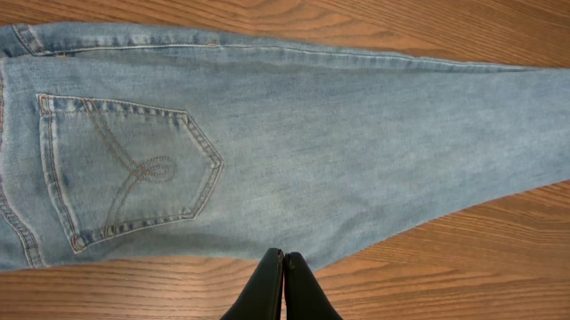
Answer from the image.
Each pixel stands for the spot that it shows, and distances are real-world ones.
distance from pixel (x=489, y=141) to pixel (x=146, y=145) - 435 mm
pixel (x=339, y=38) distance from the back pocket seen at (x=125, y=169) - 273 mm
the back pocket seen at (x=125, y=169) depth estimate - 288 mm
